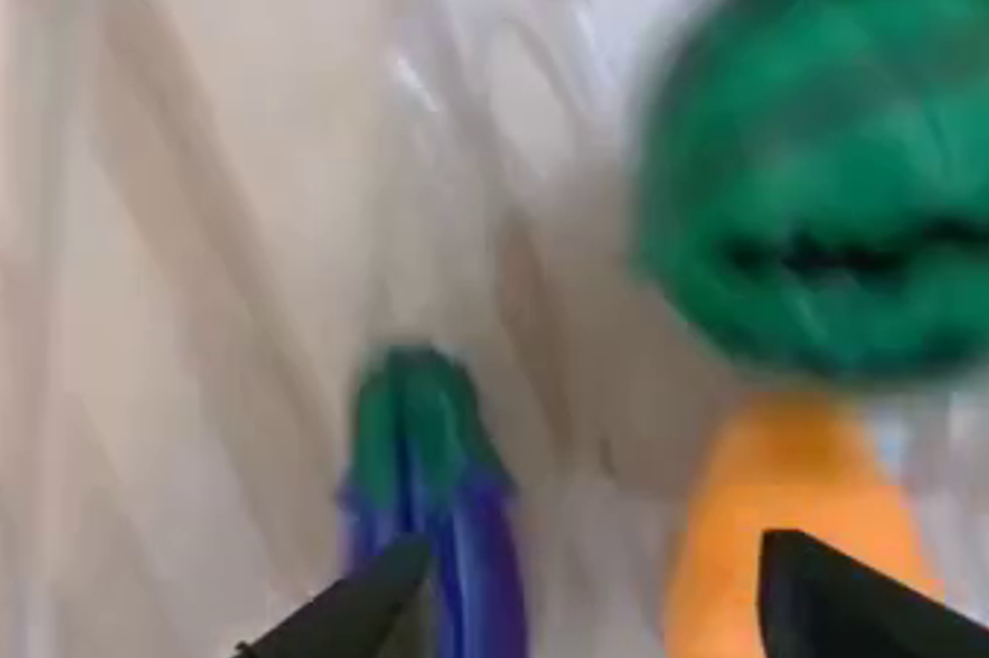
- What's the lateral misalignment of the green striped ball at (888,147) relative to the jaws? A rough figure will do.
- Maybe 30 millimetres right.
- How far up or down in the gripper frame must the TCP shift to be aligned with the green striped ball at (888,147)? A rough figure will do.
- That's 46 millimetres up, gripper frame.
- remaining fingertip advance to the green striped ball at (888,147)? A rough figure will do.
- 7 millimetres or so.
